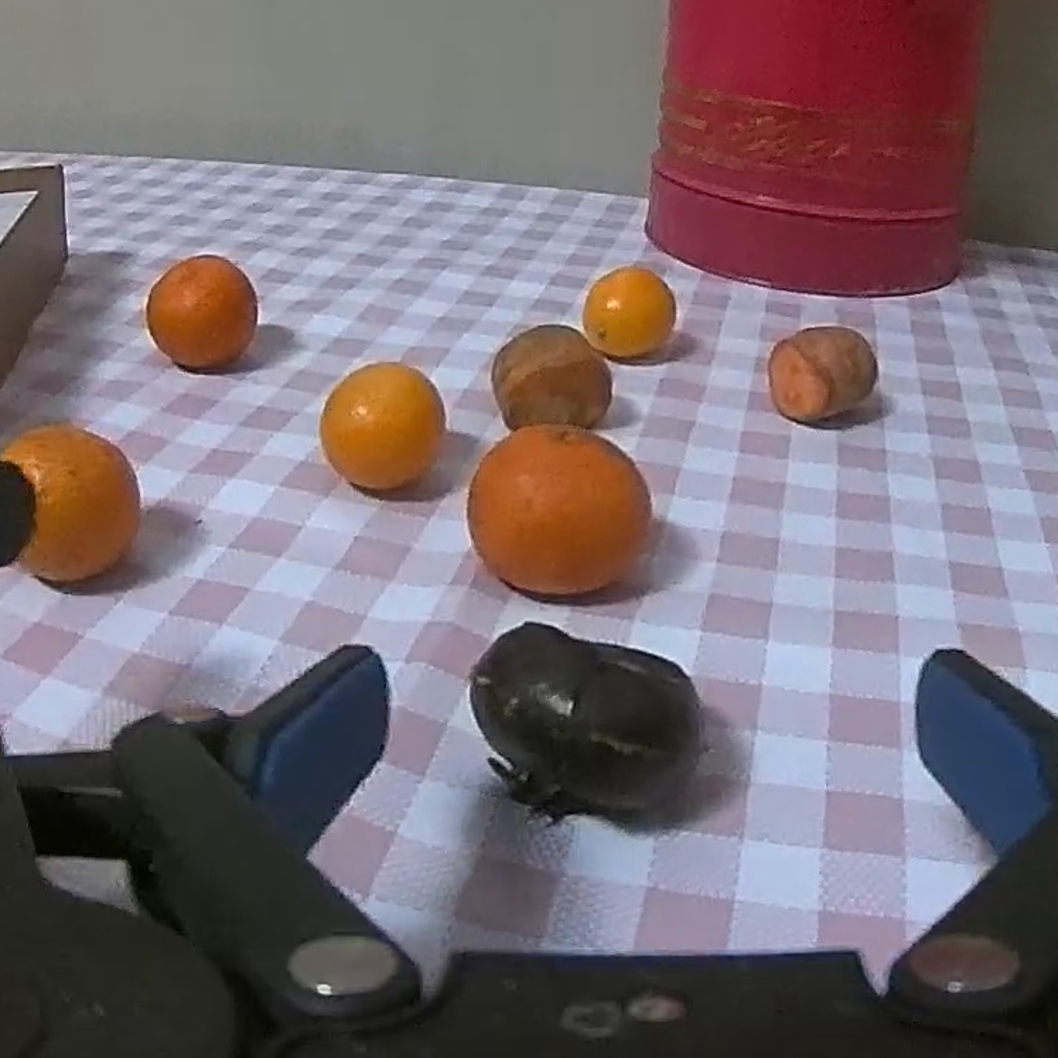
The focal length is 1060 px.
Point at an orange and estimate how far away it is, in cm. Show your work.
Position in the image: (560, 504)
Endpoints: (467, 510), (651, 510)
Size in the image = 651 - 467 = 184 px
Actual size: about 4.1 cm
Depth = focal length * actual size / size in the image = 1060 * 4.1 / 184 = 23.6 cm
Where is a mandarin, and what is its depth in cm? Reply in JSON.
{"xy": [200, 306], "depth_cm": 32.3}
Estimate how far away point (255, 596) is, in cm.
23.0
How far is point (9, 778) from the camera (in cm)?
7.3
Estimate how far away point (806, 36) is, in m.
0.410
